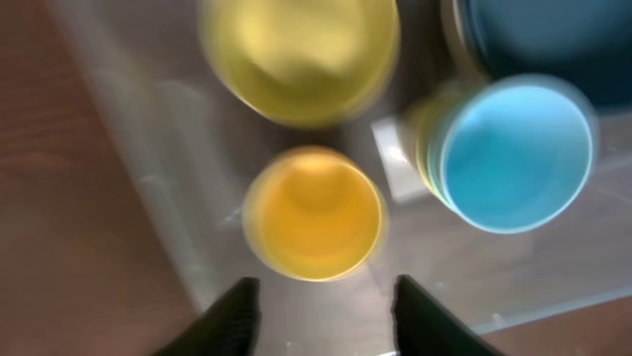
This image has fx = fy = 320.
**Quick one: depth of the spot at (406, 113)?**
roughly 28.7cm

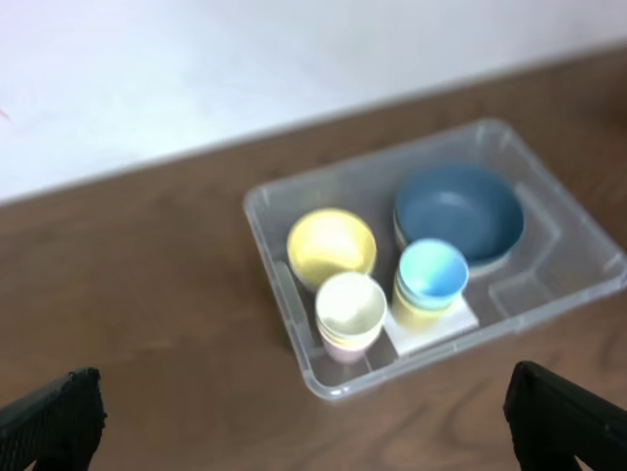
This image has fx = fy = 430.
**Quick one: depth of the spot at (220, 223)?**
roughly 70.6cm

